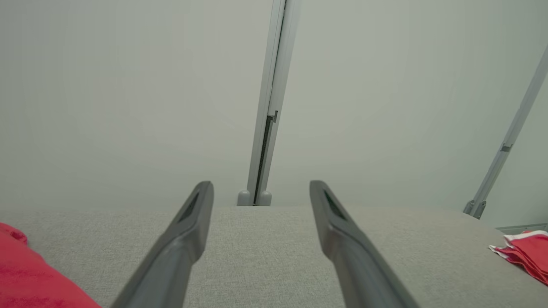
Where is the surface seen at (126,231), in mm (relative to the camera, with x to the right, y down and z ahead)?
(-205, 108, 322)

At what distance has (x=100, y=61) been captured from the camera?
0.556 metres

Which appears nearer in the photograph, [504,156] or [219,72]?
[219,72]

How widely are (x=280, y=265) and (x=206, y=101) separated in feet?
1.613

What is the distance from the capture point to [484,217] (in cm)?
115.3

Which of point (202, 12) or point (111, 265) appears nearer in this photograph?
point (111, 265)

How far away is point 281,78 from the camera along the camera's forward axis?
688mm

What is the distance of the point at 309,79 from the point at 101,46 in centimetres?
52.1

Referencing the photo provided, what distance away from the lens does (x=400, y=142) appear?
0.870 meters

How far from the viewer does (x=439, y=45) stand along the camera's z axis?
0.779 metres

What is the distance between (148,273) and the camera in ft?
0.194

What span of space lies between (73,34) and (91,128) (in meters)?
0.212

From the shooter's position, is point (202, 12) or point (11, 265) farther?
point (202, 12)

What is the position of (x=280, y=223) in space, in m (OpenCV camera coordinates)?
(0.011, 0.116, 0.401)

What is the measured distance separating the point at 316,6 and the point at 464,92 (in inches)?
24.41

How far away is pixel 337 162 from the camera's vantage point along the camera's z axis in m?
0.828

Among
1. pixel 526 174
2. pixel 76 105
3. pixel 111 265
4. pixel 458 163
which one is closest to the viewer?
pixel 111 265

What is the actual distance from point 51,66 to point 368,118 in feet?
2.815

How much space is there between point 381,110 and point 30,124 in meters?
0.969

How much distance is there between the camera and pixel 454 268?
34.7 centimetres

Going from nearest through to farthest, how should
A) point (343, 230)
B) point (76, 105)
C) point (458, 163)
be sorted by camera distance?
1. point (343, 230)
2. point (76, 105)
3. point (458, 163)

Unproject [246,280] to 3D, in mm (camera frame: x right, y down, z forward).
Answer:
(-31, 143, 265)

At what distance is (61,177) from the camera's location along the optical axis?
0.611m
